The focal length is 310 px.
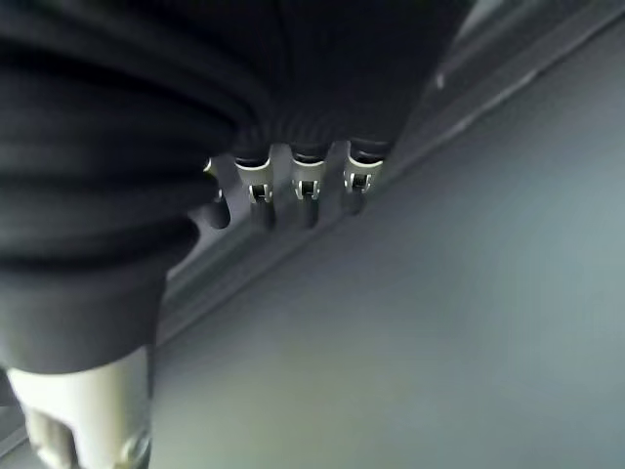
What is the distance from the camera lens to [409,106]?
0.283ft

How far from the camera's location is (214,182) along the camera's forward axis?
0.257ft

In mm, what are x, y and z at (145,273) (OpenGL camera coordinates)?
(-35, -5, -70)

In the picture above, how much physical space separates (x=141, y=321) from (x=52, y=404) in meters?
0.04

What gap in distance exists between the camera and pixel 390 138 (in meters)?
0.10

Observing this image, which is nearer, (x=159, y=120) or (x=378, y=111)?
(x=159, y=120)

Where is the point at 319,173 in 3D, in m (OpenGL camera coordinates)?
(0.011, 0.038, -0.153)

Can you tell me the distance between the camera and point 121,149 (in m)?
0.05

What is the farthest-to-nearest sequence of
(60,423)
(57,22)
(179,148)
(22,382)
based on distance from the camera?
(60,423) > (22,382) > (179,148) > (57,22)

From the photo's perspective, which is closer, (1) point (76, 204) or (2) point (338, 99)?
(1) point (76, 204)

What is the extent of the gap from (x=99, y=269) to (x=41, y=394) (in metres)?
0.06

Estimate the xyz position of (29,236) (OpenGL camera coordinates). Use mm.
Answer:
(-46, 2, -53)

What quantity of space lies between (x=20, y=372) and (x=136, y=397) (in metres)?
0.04

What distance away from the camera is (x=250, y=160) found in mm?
152

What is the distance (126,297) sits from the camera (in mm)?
72

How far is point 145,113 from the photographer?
0.05 m

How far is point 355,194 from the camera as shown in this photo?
6.45 inches

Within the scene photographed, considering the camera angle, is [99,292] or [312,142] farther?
[312,142]

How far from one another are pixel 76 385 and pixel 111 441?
0.04m

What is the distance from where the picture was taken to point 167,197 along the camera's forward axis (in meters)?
0.06

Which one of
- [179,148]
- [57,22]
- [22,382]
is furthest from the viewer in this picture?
[22,382]

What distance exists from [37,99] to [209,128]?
0.095ft

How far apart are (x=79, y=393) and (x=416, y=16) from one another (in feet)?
0.41
